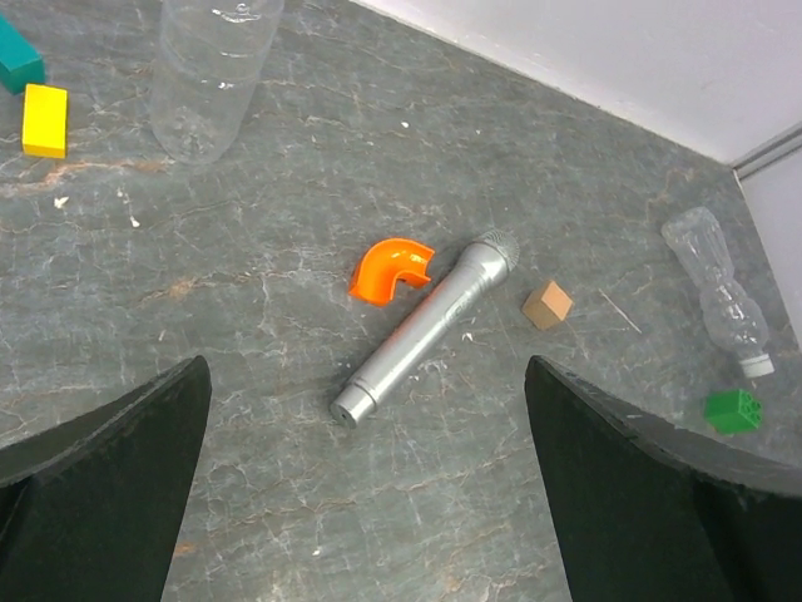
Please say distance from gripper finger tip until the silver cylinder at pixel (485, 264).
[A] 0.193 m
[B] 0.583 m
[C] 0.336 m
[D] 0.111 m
C

